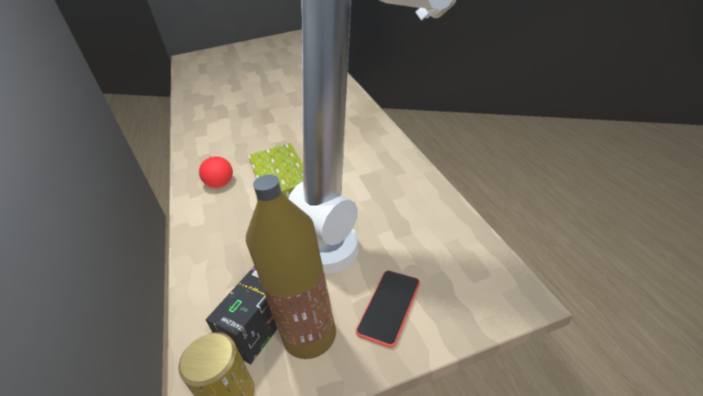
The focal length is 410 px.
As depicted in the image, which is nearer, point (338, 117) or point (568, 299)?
point (338, 117)

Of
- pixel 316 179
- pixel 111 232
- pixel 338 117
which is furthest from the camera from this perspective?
pixel 111 232

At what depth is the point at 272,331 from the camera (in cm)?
66.5

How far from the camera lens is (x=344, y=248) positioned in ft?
2.483

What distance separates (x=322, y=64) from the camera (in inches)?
22.48

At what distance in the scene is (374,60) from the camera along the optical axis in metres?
2.814

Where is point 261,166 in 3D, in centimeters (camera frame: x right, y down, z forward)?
(-22.2, -7.8, 100.7)

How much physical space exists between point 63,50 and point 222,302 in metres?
1.440

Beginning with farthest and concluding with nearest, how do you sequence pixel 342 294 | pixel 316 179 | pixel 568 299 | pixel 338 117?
pixel 568 299, pixel 342 294, pixel 316 179, pixel 338 117

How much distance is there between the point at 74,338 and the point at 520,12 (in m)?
2.585

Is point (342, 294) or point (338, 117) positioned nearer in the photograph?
point (338, 117)

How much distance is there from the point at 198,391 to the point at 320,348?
0.183 m

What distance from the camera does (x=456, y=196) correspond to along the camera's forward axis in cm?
89.3

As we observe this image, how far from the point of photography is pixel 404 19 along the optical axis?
8.485ft

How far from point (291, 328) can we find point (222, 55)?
1492mm

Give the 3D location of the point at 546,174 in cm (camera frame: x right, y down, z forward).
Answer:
(107.5, -12.8, 225.3)

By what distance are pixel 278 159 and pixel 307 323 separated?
0.537 metres

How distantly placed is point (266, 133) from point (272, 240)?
0.766 metres

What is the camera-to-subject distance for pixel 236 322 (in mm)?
598

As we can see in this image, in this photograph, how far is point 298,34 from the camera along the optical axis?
186.7 cm

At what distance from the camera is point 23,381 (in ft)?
2.678

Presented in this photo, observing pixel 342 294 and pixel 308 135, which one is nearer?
pixel 308 135

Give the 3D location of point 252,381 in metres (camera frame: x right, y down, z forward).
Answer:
(-0.144, 0.266, 0.593)
